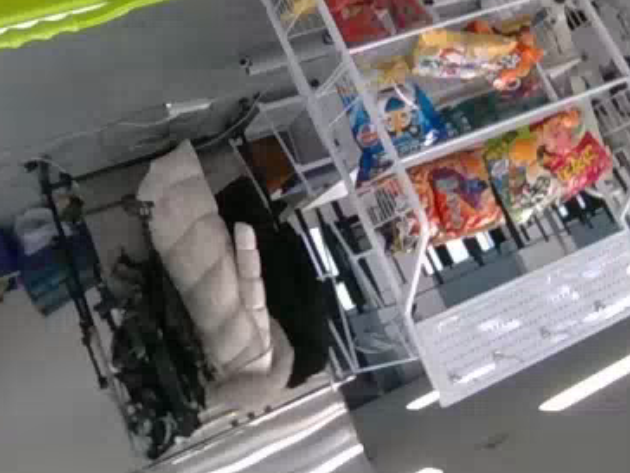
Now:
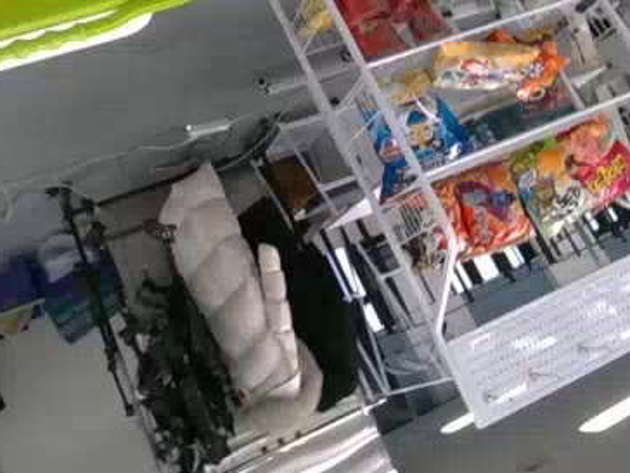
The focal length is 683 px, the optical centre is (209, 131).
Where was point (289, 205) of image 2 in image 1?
[266, 184]
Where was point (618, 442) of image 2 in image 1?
[577, 422]
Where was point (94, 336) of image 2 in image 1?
[69, 309]
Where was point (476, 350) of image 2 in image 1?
[443, 332]
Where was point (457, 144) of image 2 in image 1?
[433, 131]
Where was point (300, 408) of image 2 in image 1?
[271, 383]
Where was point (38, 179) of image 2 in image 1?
[17, 152]
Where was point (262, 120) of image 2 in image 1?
[241, 100]
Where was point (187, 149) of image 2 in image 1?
[167, 127]
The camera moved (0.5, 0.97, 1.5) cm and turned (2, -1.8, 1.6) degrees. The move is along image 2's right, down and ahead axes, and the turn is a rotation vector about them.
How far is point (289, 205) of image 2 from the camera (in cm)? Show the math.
Same point in image 1: (266, 184)
Lens distortion: small
Corrected for the turn = (266, 184) rotated by (-2, 1.8, -1.6) degrees = (290, 206)
Parallax in x = 290 - 289 = 1 px, too small to triangulate
Depth by eye ~ 394.4 cm
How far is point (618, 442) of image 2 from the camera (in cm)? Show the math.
Same point in image 1: (577, 422)
Lens distortion: small
Corrected for the turn = (577, 422) rotated by (-2, 1.8, -1.6) degrees = (620, 445)
Parallax in y = 445 - 442 = 3 px, too small to triangulate
Depth by eye ~ 505.9 cm
